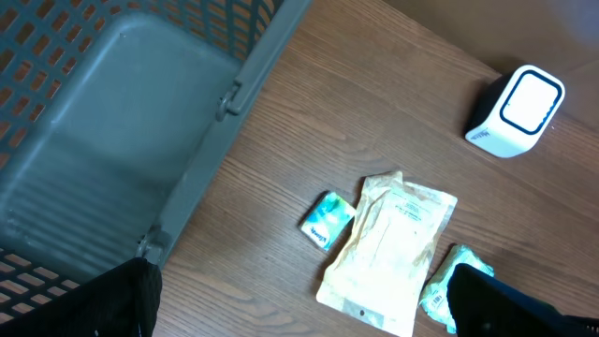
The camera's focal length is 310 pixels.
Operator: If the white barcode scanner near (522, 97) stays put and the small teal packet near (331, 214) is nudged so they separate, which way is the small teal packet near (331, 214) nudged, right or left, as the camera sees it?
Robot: left
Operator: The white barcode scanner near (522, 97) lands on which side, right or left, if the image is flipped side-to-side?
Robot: left
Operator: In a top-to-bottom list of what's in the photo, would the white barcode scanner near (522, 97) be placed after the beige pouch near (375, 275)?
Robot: no
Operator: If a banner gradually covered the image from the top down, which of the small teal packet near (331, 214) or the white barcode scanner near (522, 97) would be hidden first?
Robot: the white barcode scanner
